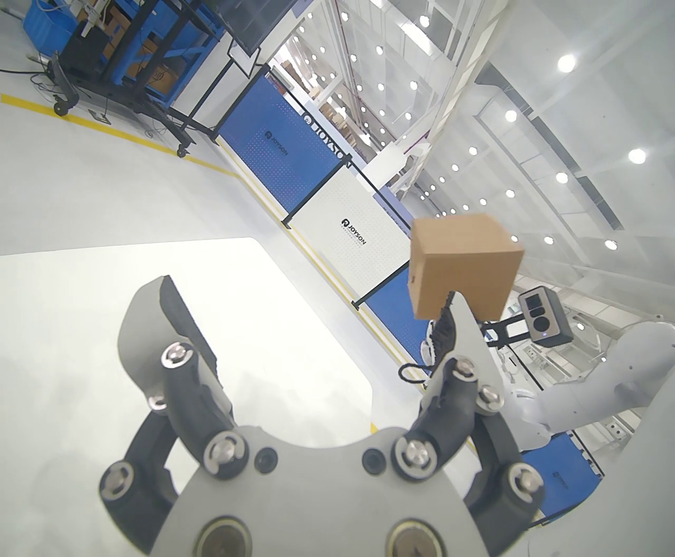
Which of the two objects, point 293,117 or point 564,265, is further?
point 564,265

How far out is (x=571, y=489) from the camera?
2.86 metres

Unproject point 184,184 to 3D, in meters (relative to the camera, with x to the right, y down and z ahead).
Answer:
(-1.102, -0.782, 1.971)

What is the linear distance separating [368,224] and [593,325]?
5.72 m

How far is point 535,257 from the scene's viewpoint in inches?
245.66

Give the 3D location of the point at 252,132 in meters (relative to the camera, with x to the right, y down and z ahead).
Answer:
(-0.912, -1.958, 3.214)

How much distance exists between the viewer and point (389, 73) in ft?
17.25

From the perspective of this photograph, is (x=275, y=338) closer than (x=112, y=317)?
No

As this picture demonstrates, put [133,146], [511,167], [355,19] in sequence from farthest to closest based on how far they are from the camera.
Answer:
[511,167]
[355,19]
[133,146]

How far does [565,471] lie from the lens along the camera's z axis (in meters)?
2.92

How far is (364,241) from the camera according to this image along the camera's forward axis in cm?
313.4

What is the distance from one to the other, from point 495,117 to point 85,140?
20.506 feet

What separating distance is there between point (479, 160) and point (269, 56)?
5356 mm

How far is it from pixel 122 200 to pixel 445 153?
286.44 inches

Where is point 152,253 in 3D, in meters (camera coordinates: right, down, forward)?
(-0.284, -0.049, 0.413)

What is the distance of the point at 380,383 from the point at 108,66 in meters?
3.41

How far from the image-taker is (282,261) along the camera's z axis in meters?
2.55

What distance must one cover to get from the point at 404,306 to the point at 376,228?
1034mm

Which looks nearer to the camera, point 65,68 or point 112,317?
point 112,317

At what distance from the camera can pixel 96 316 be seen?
283 millimetres

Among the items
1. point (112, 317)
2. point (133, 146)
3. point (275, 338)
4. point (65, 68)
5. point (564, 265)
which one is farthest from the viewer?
point (564, 265)

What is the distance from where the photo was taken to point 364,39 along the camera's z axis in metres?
4.72

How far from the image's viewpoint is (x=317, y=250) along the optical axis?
3353 mm
